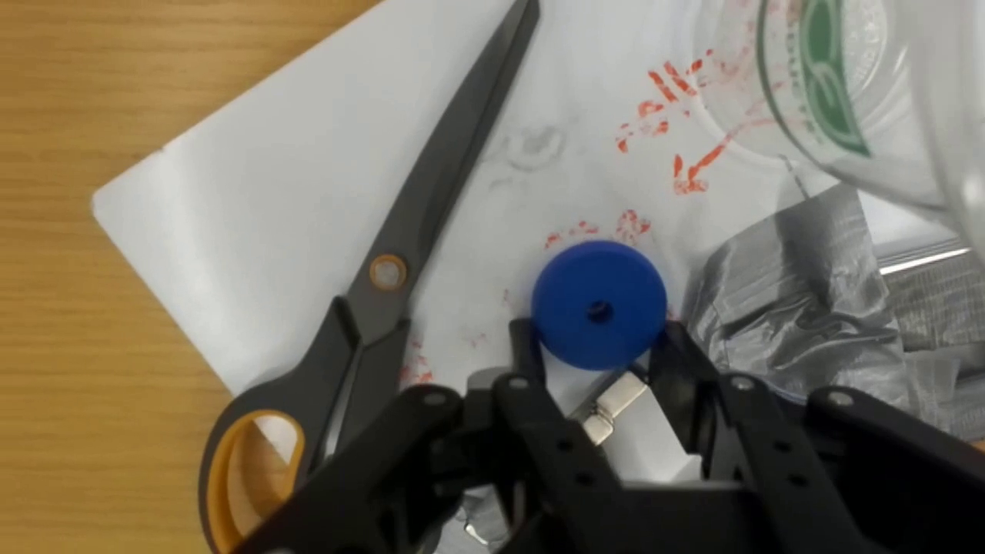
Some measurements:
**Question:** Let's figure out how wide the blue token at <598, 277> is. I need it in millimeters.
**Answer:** roughly 37 millimeters

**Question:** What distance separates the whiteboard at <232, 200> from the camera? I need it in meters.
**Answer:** Maybe 0.160 meters.

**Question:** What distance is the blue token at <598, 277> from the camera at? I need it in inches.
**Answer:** About 6.0 inches from the camera.

